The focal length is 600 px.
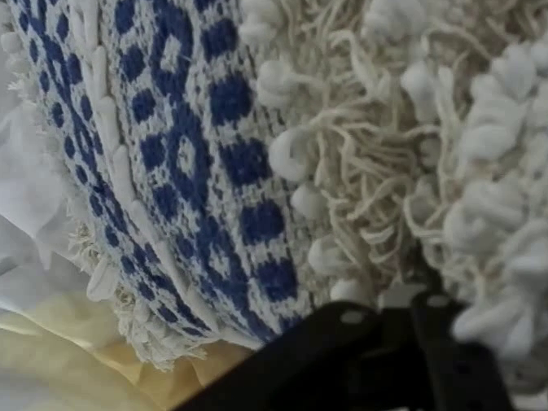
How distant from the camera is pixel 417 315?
12.0cm

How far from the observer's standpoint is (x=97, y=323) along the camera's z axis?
1.905 feet

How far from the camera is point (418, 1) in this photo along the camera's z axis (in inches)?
5.04

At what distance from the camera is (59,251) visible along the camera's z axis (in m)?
0.587

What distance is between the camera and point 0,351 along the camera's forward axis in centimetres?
65.8

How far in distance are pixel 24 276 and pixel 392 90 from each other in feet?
1.868

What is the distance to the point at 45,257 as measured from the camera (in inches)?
23.98

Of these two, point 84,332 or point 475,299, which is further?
point 84,332

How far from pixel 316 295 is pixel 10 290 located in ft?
1.773

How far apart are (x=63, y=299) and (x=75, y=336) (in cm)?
3.8

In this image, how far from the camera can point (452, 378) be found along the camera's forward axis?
3.60 inches

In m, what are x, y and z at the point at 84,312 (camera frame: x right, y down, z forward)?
(-0.176, 0.101, 0.590)

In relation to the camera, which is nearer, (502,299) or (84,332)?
(502,299)

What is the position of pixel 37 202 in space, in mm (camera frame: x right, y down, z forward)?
(-218, -3, 593)

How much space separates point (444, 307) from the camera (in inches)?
4.74

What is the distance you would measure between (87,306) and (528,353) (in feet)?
1.762

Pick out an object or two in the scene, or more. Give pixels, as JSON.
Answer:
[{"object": "throw pillow", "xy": [177, 97]}]

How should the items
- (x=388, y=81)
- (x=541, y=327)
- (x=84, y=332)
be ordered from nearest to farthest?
(x=541, y=327)
(x=388, y=81)
(x=84, y=332)
